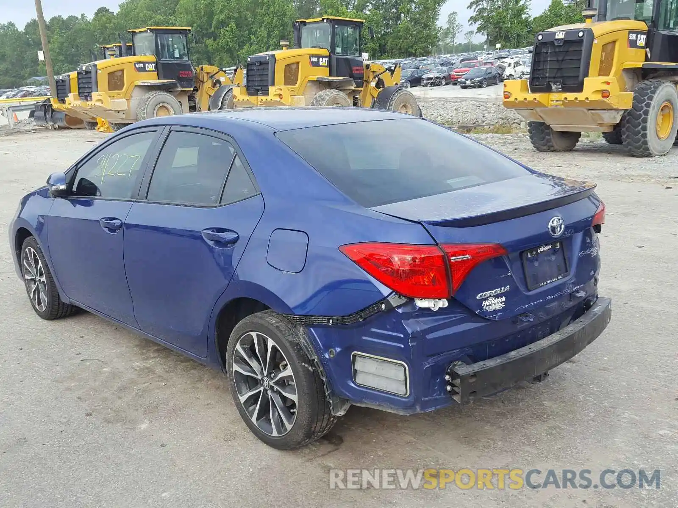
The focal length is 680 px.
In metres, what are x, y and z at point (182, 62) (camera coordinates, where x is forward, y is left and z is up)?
(23.12, 5.31, 6.49)

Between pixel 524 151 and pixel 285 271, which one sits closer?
pixel 285 271

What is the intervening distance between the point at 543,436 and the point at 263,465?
1.35m

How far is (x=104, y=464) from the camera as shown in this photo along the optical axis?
3.25 m

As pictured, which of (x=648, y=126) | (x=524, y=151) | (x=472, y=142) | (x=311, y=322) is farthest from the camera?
(x=524, y=151)

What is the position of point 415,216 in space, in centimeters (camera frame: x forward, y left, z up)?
(288, -32, 16)

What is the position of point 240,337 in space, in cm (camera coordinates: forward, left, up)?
(336, 49, -41)

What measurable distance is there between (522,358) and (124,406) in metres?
2.21

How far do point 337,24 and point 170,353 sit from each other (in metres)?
16.4

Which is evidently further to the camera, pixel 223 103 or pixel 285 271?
pixel 223 103

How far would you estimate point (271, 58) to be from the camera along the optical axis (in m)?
19.1

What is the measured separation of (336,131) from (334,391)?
57.3 inches

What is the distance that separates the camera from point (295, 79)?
19.1 meters

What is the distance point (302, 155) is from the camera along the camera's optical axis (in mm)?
3375

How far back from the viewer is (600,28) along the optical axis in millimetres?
12328

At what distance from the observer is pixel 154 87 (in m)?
22.4

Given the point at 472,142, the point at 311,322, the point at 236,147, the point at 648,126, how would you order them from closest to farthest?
the point at 311,322, the point at 236,147, the point at 472,142, the point at 648,126

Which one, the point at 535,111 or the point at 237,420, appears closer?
the point at 237,420

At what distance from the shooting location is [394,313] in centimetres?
274

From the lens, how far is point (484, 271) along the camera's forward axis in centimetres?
284

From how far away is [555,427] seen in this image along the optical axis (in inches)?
133

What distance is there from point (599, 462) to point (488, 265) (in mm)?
1066

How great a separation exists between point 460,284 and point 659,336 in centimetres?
233
